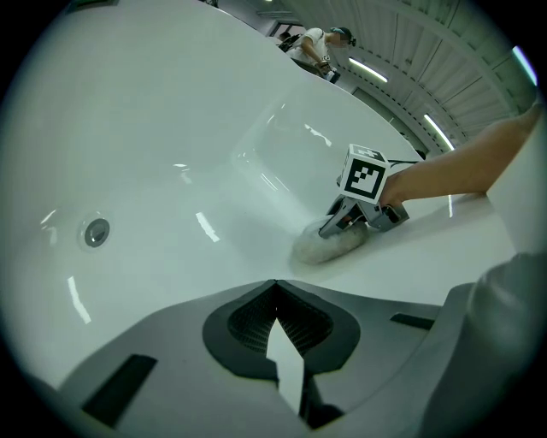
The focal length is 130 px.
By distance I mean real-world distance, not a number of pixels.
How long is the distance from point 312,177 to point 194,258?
1.510ft

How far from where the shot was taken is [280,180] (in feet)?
1.694

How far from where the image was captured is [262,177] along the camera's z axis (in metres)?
0.504

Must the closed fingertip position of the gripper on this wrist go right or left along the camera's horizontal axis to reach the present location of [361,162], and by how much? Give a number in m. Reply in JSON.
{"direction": "right", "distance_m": 0.120}

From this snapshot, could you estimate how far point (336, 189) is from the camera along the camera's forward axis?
45.3 centimetres

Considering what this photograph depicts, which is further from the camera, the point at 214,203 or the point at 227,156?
the point at 227,156

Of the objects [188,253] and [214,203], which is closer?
[188,253]

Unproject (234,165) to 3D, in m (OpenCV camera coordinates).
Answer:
(-0.155, -0.208, 0.467)

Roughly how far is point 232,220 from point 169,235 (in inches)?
6.24

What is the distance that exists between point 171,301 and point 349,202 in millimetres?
371

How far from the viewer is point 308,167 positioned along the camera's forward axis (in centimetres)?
47.2

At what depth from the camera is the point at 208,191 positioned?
35.5 centimetres

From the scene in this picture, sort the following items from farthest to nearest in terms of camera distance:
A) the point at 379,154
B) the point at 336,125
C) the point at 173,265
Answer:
the point at 336,125
the point at 173,265
the point at 379,154

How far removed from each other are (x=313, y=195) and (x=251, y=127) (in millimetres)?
365

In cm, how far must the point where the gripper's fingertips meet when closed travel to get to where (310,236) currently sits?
19.2

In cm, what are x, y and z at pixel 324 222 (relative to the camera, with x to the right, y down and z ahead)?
(11.2, 0.8, 28.2)

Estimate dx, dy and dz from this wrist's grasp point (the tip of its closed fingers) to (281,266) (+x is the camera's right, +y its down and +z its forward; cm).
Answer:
(1.0, 7.1, 21.8)

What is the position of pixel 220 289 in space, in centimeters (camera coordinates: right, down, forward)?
(-10.7, 14.0, 22.8)

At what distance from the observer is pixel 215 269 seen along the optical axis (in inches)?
9.72

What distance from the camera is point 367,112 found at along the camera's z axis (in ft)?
1.082

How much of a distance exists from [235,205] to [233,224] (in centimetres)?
6.7

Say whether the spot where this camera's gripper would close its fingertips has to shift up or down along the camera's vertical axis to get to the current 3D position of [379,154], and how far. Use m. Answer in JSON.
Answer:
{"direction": "up", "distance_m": 0.163}

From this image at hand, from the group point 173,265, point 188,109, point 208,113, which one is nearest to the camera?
point 173,265

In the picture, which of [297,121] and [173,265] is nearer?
[173,265]

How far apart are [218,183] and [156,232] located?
23.1cm

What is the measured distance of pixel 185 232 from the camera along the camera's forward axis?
0.845ft

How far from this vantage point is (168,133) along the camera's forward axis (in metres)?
0.250
